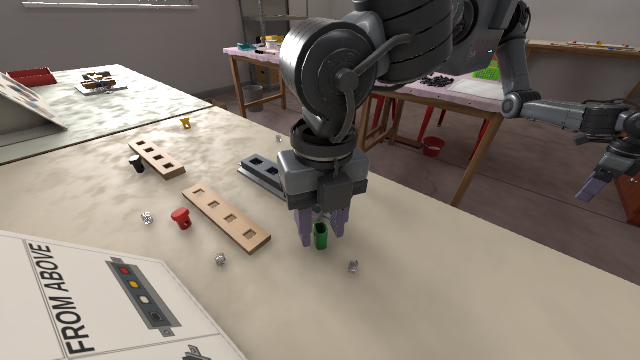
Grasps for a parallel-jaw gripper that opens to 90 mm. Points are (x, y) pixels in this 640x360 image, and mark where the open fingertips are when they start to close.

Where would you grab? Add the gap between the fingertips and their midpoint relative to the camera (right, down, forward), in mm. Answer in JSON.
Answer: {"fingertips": [[204, 225], [237, 204]], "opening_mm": 62, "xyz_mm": [-165, 58, 386]}

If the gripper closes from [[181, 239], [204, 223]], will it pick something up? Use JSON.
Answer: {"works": false, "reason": "misses"}

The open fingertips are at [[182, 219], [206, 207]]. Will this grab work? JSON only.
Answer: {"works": false, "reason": "finger_hits_object"}

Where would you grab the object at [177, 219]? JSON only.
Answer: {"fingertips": [[172, 231], [195, 216]]}

